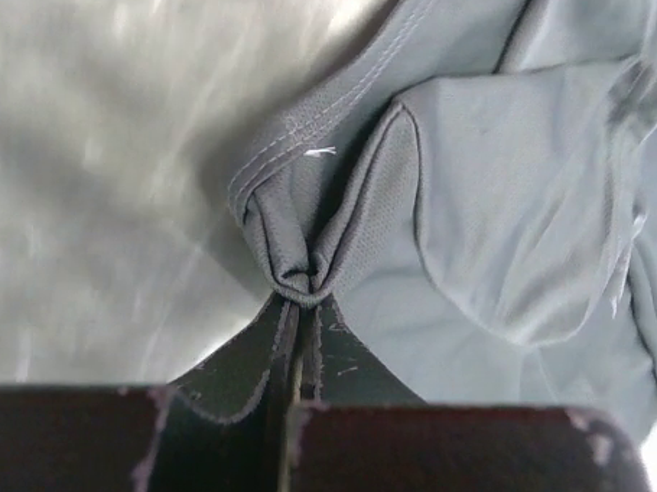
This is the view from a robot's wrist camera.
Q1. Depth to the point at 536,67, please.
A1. It's about 21.3 centimetres away.

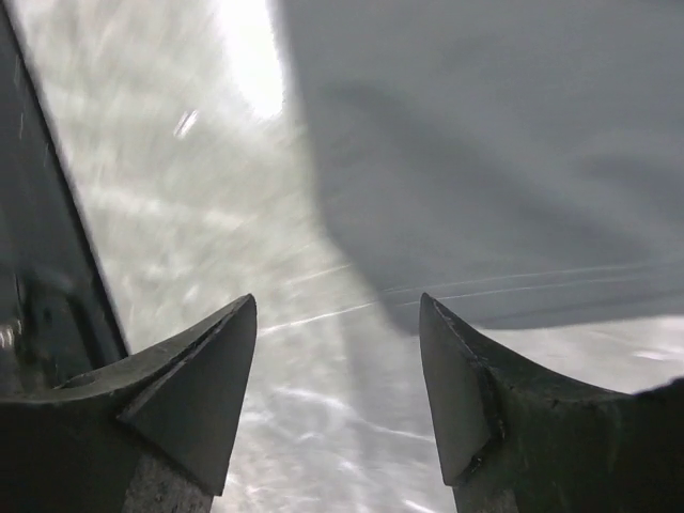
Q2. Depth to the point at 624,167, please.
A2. It's about 19.4 centimetres away.

